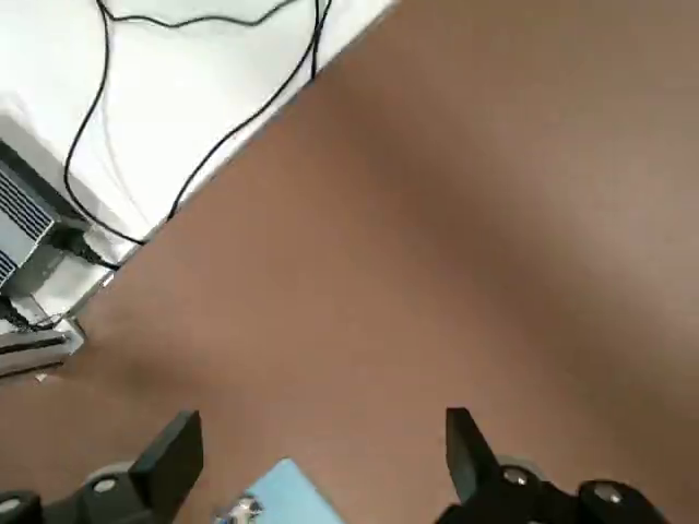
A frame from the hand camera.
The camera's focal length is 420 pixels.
Estimate the camera's range to the spot at pixel (459, 150).
[A] 14 cm
[B] 50 cm
[C] 27 cm
[B]
The spot at pixel (602, 275) — depth?
[A] 12 cm
[B] 47 cm
[C] 24 cm
[D] 95 cm
[B]
Report the depth value at the spot at pixel (379, 79).
[A] 51 cm
[B] 24 cm
[C] 35 cm
[D] 74 cm
[A]
What's the camera-distance offset of the spot at pixel (79, 173) beyond the spot at pixel (525, 378)?
[A] 7 cm
[B] 3 cm
[A]
Distance of the spot at pixel (430, 382) from the lens?
[A] 443 cm
[B] 101 cm
[C] 211 cm
[D] 48 cm
[D]
The spot at pixel (299, 388) — depth?
[A] 217 cm
[B] 49 cm
[C] 104 cm
[B]
